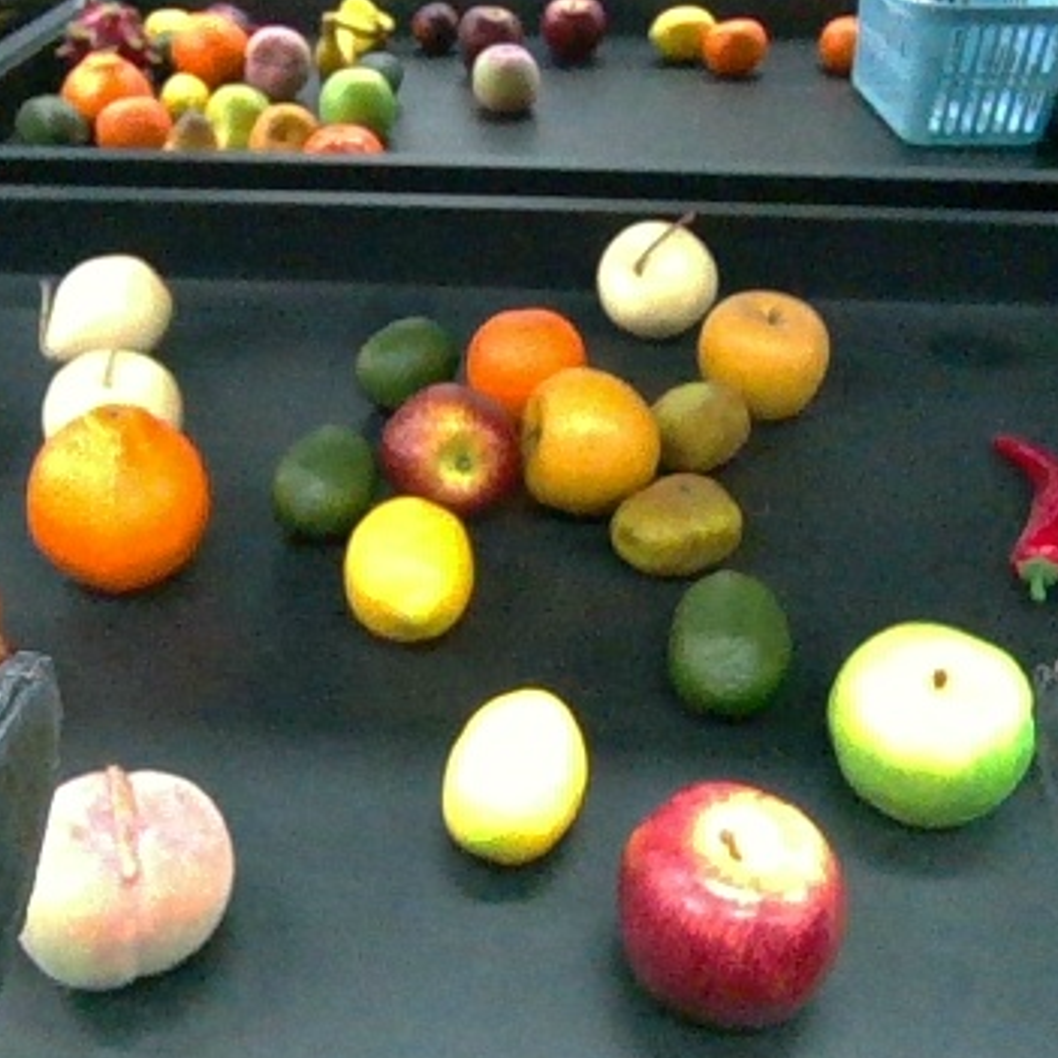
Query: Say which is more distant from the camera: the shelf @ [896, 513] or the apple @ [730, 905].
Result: The shelf.
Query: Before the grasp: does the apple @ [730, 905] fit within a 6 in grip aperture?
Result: Yes.
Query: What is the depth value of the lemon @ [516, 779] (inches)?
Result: 19.9 in.
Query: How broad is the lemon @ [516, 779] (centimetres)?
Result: 6.0 cm.
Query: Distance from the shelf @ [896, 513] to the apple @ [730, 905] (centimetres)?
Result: 38.0 cm.
